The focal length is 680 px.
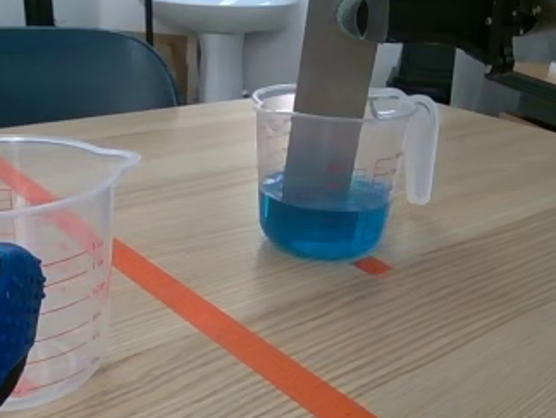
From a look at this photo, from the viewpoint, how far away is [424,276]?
391 mm

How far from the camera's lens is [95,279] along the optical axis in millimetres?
248

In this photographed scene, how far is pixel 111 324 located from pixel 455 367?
0.526 ft

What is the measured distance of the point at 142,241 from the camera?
0.406 meters

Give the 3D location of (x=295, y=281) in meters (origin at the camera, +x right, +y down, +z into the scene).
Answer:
(0.009, 0.040, 0.373)

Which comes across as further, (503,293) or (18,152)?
(503,293)

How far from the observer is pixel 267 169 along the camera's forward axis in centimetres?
38.9

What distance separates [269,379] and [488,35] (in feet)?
0.707

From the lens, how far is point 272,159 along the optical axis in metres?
0.381

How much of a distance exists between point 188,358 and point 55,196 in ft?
0.293

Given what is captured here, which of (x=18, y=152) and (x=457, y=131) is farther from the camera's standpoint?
(x=457, y=131)

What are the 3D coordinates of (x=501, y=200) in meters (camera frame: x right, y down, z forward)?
(0.171, -0.006, 0.531)

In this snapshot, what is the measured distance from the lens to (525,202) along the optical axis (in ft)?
1.740

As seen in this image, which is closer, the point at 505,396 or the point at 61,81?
the point at 505,396

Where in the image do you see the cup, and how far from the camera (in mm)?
(69, 274), 234 mm

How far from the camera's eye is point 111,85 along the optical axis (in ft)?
2.395

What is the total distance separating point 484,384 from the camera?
0.291 meters

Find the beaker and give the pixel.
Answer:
(334, 181)

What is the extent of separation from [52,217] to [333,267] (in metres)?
0.209
